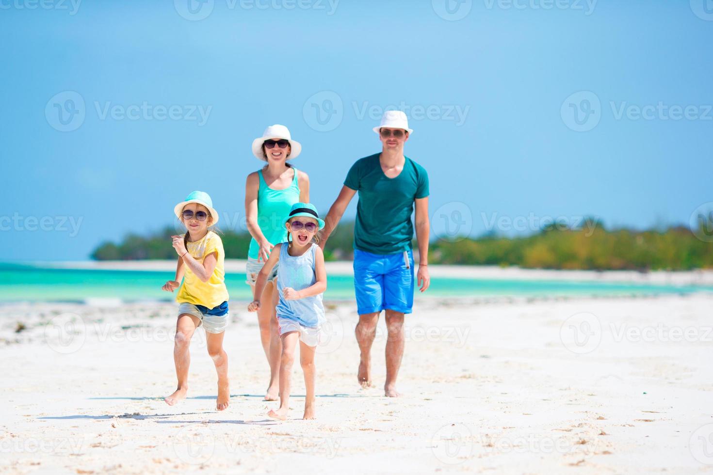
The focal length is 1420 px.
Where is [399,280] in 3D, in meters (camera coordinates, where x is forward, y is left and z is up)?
(10.59, -0.32, -0.32)

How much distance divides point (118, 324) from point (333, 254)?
56.8 meters

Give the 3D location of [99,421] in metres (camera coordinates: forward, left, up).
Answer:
(8.13, 1.47, -1.05)

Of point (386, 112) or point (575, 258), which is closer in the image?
point (386, 112)

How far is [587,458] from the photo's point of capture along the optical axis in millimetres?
6363

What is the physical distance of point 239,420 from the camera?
8273mm

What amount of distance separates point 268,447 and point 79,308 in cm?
2225

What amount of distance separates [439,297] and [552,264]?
35674 mm

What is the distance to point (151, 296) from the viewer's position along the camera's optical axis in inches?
1427

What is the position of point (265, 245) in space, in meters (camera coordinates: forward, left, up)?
(9.59, 0.61, -0.05)

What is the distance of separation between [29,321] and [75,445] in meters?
15.4

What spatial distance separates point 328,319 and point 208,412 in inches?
565

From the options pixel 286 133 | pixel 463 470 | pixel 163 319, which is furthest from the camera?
pixel 163 319

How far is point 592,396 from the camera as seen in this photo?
382 inches

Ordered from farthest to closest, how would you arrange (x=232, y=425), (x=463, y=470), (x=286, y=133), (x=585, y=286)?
1. (x=585, y=286)
2. (x=286, y=133)
3. (x=232, y=425)
4. (x=463, y=470)

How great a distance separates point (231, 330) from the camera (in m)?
19.6

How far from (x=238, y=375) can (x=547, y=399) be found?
3552mm

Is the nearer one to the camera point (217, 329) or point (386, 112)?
point (217, 329)

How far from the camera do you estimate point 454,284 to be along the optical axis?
189 feet

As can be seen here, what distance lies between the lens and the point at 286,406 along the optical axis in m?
8.23

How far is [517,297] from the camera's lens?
120 feet

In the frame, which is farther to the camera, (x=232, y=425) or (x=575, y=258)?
(x=575, y=258)

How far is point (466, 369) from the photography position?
42.0 feet
